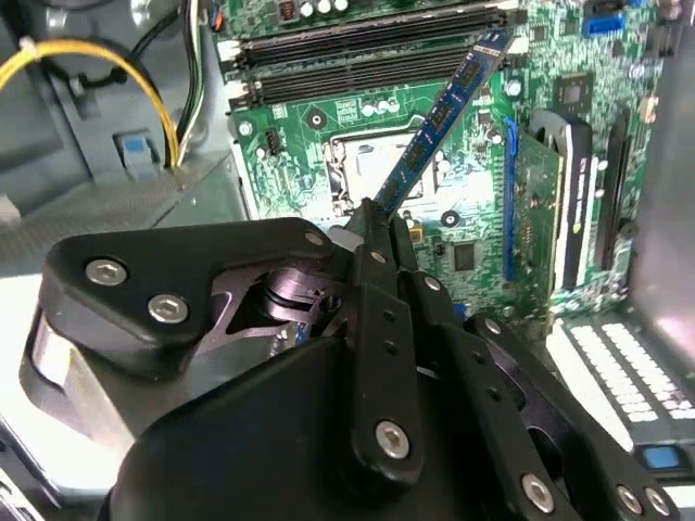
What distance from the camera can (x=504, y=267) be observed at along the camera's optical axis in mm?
295

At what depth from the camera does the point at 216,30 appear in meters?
0.227

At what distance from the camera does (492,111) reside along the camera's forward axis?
249 millimetres

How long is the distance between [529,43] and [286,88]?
0.135 meters

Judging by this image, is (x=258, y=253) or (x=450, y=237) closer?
(x=258, y=253)

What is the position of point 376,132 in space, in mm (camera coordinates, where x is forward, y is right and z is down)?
(256, 18, -74)

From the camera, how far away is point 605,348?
28.2 centimetres

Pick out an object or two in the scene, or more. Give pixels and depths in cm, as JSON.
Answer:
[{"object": "single processor socket", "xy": [348, 174], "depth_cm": 26.5}, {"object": "memory stick", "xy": [441, 114], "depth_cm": 16.6}, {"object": "circuit board", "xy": [327, 119], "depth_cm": 25.5}]

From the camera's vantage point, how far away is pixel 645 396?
0.798ft

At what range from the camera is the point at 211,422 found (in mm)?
62

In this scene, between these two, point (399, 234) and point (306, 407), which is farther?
point (399, 234)

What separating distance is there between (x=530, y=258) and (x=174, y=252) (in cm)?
21.2

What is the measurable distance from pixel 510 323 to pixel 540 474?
0.796 feet

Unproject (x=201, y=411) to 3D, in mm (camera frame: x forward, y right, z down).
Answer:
(63, -21, 23)

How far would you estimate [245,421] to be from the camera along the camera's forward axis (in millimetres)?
65

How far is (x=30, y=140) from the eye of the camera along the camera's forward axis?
0.237 metres

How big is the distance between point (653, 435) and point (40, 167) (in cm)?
36.3
